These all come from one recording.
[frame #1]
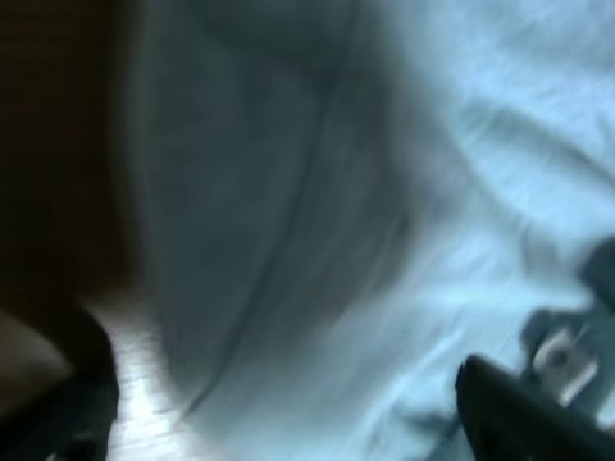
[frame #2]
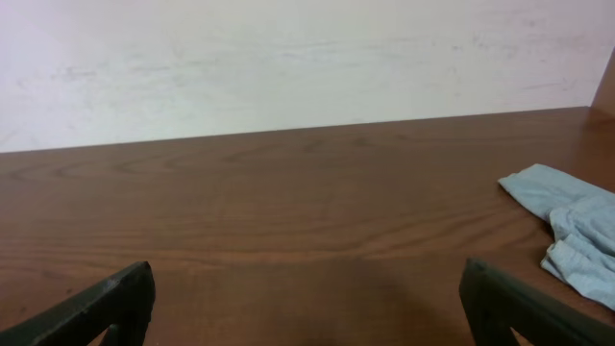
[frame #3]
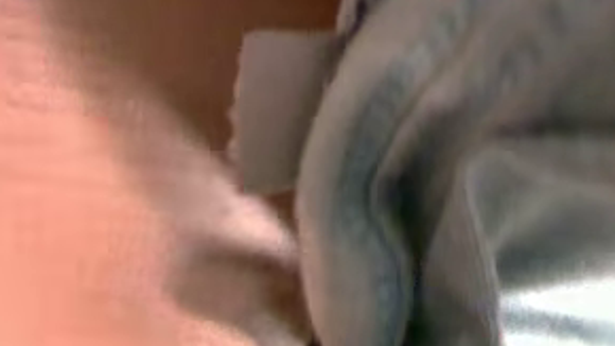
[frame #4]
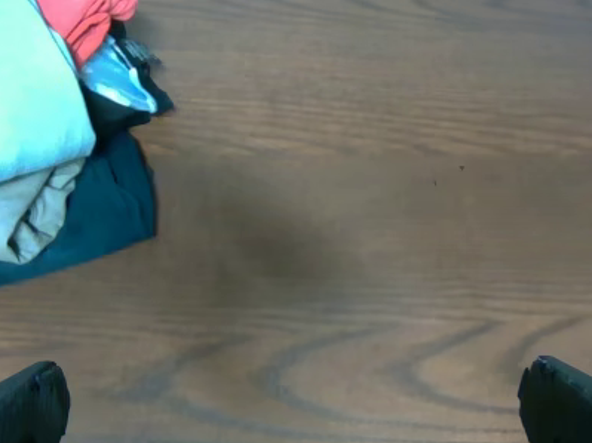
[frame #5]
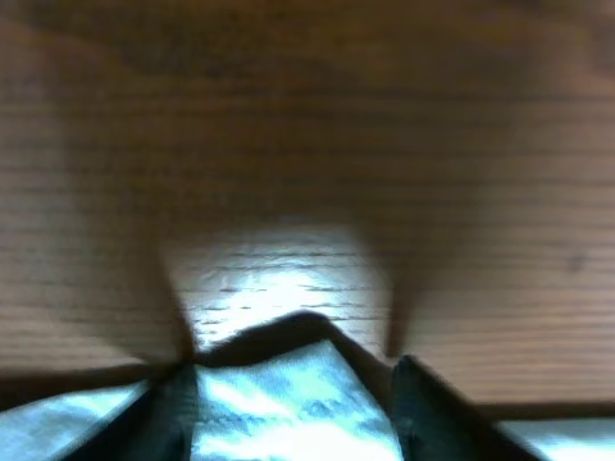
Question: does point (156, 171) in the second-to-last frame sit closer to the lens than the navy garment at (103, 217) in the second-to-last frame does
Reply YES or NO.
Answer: NO

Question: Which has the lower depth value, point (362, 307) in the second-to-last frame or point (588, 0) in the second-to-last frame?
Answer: Point (362, 307) in the second-to-last frame

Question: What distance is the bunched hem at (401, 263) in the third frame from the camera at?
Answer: Roughly 9.4 centimetres

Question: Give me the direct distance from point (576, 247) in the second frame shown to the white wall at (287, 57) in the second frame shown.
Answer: Roughly 45.5 centimetres

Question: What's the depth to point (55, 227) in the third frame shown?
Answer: Roughly 9.4 centimetres

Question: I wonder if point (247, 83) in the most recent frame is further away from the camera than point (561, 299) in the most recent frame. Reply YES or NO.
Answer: NO

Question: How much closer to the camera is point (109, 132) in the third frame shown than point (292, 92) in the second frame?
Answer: 47.7 centimetres

